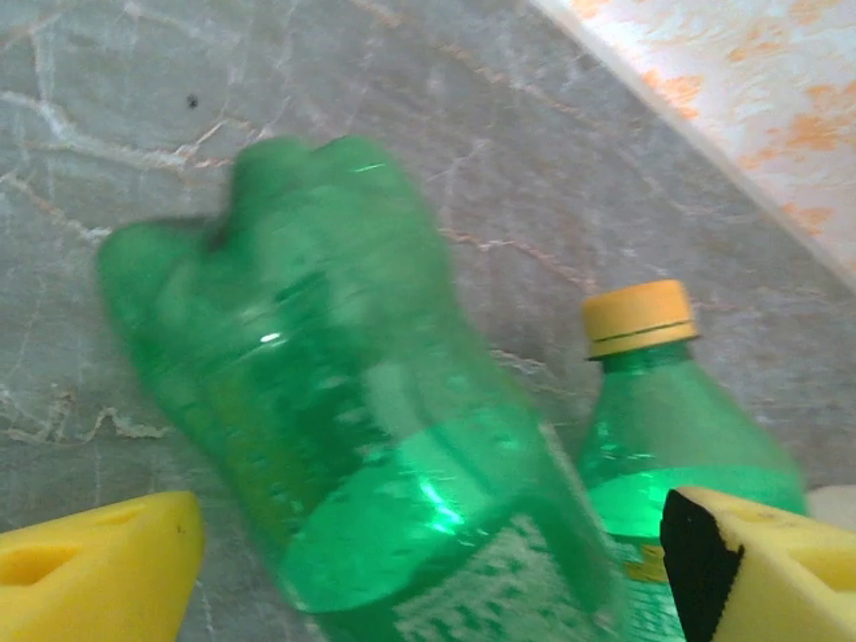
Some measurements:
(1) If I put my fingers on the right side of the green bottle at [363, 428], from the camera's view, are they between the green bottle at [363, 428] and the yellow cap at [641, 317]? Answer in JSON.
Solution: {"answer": "yes"}
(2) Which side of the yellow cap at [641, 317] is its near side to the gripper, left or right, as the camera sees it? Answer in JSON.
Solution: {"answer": "left"}
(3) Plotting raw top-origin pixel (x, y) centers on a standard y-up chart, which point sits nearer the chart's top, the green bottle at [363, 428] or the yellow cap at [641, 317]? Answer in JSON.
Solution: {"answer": "the green bottle"}
